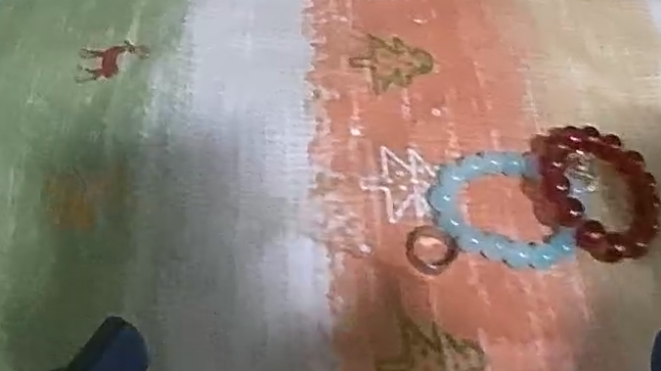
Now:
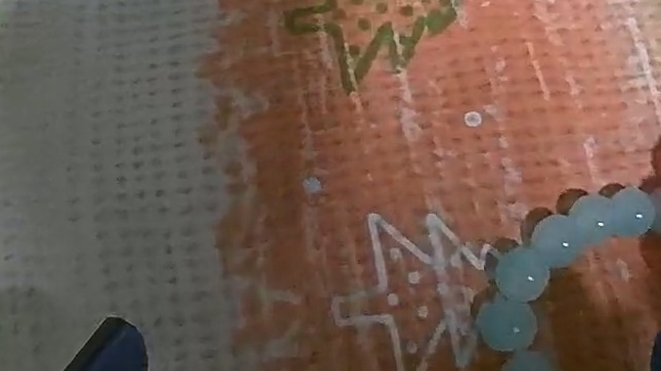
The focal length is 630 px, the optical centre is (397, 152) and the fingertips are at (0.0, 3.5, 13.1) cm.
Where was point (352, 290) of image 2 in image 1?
[370, 175]
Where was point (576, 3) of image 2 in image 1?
[497, 69]
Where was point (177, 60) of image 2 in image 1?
[294, 71]
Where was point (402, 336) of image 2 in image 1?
[392, 197]
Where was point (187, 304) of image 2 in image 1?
[289, 175]
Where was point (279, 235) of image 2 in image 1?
[338, 150]
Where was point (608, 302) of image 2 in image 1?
[497, 200]
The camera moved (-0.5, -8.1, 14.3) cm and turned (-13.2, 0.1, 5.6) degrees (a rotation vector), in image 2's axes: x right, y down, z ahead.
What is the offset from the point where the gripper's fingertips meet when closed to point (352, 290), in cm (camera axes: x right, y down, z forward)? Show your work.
Same point in image 1: (370, 175)
Lens distortion: small
With the camera's turn undone = (370, 175) rotated by (13.2, -0.1, -5.6) degrees = (364, 31)
Parallax in y = 31 - 290 = -259 px
Pixels from centre = 31 - 152 = -121 px
Depth = (focal length · move down - pixels from centre · move ahead) / parallax = (630 · (-8.1) - (-121) · 14.3) / (-259) = (-5103 - (-1730.3)) / (-259) = -3372.7 / (-259) = 13.0 cm
Right of the camera = (x - centre x) · depth / focal length = (352 - 397) · 13.0 / 630 = -0.9 cm
Down from the camera = (y - centre y) · depth / focal length = (290 - 152) · 13.0 / 630 = 2.8 cm
Offset = (right, down, depth) - fingertips = (-0.9, 2.8, 13.0) - (0.0, 3.5, 13.1) = (-0.9, -0.7, -0.1) cm
Would the fingertips close on that exact spot? yes
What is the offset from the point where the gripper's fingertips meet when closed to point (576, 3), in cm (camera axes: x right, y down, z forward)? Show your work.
Same point in image 1: (497, 69)
Lens distortion: small
With the camera's turn undone = (497, 69) rotated by (13.2, -0.1, -5.6) degrees = (485, -96)
Parallax in y = -96 - 3 = -99 px
Pixels from centre = -96 - 152 = -248 px
Depth = (focal length · move down - pixels from centre · move ahead) / parallax = (630 · (-8.1) - (-248) · 14.3) / (-99) = (-5103 - (-3546.4)) / (-99) = -1556.6 / (-99) = 15.7 cm
Right of the camera ≈ 4.7 cm
Down from the camera ≈ -3.9 cm
Offset = (right, down, depth) - fingertips = (4.7, -3.9, 15.7) - (0.0, 3.5, 13.1) = (4.7, -7.4, 2.6) cm
Would the fingertips close on that exact spot? no
